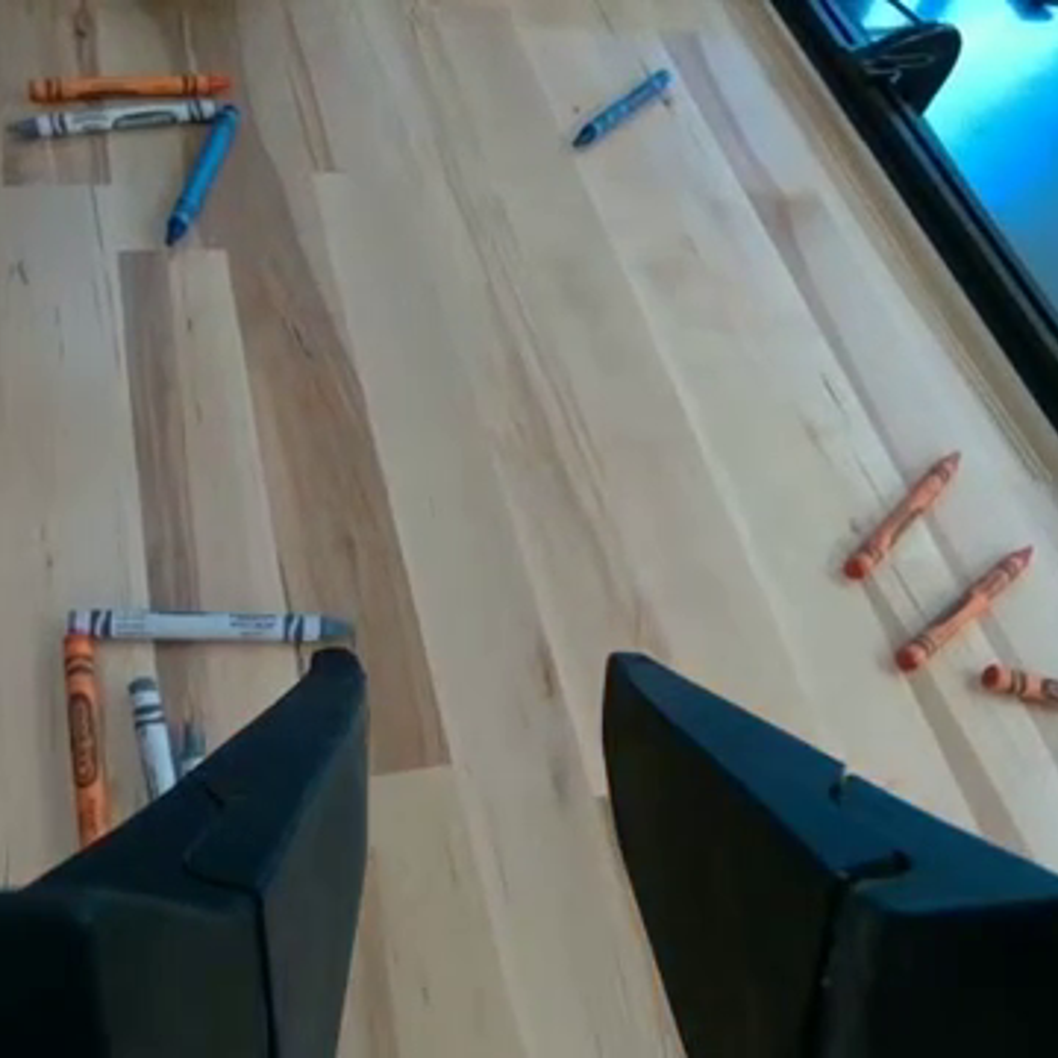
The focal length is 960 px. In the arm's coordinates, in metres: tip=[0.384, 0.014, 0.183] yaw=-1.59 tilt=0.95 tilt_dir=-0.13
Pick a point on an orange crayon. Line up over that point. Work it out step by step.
Orange crayon: pixel (938, 474)
Going straight down, the gripper lands at: (344, 965)
Offset right in the picture ≈ 0.244 m
Offset up in the picture ≈ 0.198 m
Picture right, in the arm's axes = (cos(yaw), sin(yaw)) = (cos(-1.59), sin(-1.59)) = (-0.019, -1.000)
Picture up, in the arm's axes = (-sin(yaw), cos(yaw)) = (1.000, -0.019)
Move = offset right × picture right + offset up × picture up = 0.244 × (-0.019, -1.000) + 0.198 × (1.000, -0.019) = (0.193, -0.248) m
New position = tip + move = (0.384, 0.014) + (0.193, -0.248) = (0.577, -0.234) m
Length of the move = √(0.193² + (-0.248)²) = 0.314 m
Lined up already (within 0.02 m)? 0.314 ≥ 0.02, so no
